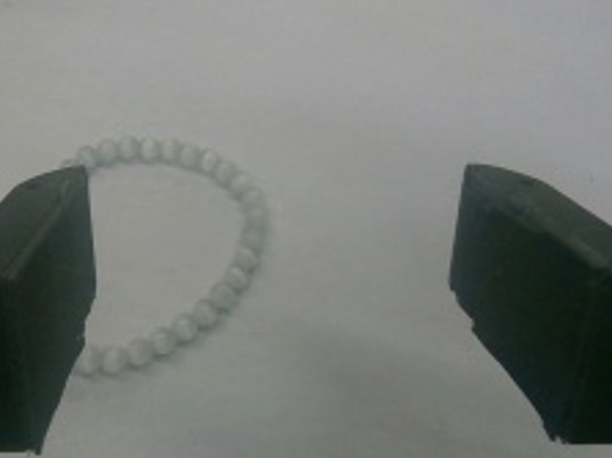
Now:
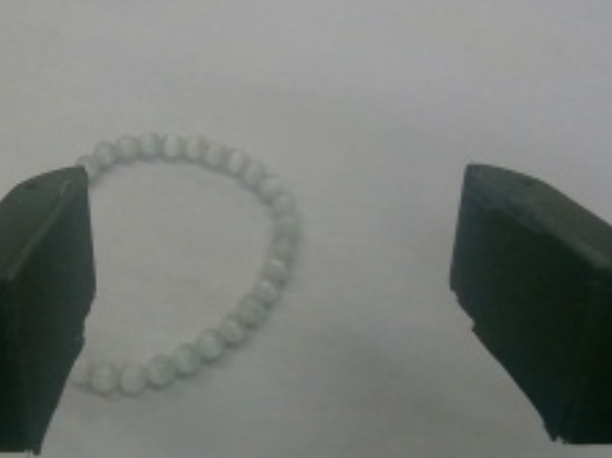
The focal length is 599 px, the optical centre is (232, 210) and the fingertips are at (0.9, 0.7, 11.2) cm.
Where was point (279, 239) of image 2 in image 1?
[248, 231]
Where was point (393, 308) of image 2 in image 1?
[357, 292]
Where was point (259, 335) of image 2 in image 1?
[230, 319]
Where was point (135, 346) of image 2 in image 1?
[116, 330]
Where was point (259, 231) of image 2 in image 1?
[230, 224]
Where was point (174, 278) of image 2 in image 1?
[151, 268]
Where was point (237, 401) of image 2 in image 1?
[210, 379]
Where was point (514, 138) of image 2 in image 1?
[475, 137]
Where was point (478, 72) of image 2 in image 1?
[441, 77]
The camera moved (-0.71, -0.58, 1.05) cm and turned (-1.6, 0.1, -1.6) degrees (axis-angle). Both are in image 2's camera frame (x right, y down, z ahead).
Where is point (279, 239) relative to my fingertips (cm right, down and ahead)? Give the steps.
Same point in image 1: (248, 231)
Lens distortion: small
With the camera's turn undone = (248, 231) rotated by (1.6, -0.1, 1.6) degrees = (247, 215)
Parallax in x = 247 - 279 = -32 px
Pixels from centre = 247 - 232 = 15 px
Depth = (focal length * move right - pixels from centre * move ahead) / parallax = (599 * (-0.71) - 15 * 1.05) / (-32) = (-425.29 - 15.75) / (-32) = -441.04 / (-32) = 13.8 cm
Right of the camera = (x - centre x) * depth / focal length = (279 - 232) * 13.8 / 599 = 1.1 cm
Down from the camera = (y - centre y) * depth / focal length = (239 - 210) * 13.8 / 599 = 0.7 cm
From the fingertips = (right, down, depth) - fingertips = (1.1, 0.7, 13.8) - (0.9, 0.7, 11.2) = (0.2, 0.0, 2.6) cm
If I closed now, would that point be between the fingertips? no
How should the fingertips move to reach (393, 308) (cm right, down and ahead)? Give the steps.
Same point in image 1: (357, 292)
Lens distortion: small
With the camera's turn undone = (357, 292) rotated by (1.6, -0.1, 1.6) degrees = (353, 278)
Parallax in x = 353 - 393 = -40 px
Pixels from centre = 353 - 232 = 121 px
Depth = (focal length * move right - pixels from centre * move ahead) / parallax = (599 * (-0.71) - 121 * 1.05) / (-40) = (-425.29 - 127.05) / (-40) = -552.34 / (-40) = 13.8 cm
Right of the camera = (x - centre x) * depth / focal length = (393 - 232) * 13.8 / 599 = 3.7 cm
Down from the camera = (y - centre y) * depth / focal length = (308 - 210) * 13.8 / 599 = 2.3 cm
From the fingertips = (right, down, depth) - fingertips = (3.7, 2.3, 13.8) - (0.9, 0.7, 11.2) = (2.8, 1.6, 2.6) cm
If I closed now, would that point be between the fingertips? no
